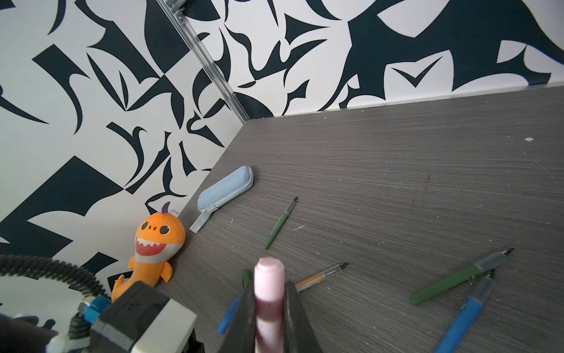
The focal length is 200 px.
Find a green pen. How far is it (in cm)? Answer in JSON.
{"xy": [292, 204], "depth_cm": 42.4}
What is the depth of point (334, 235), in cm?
34.2
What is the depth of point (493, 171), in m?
0.280
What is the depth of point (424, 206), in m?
0.299
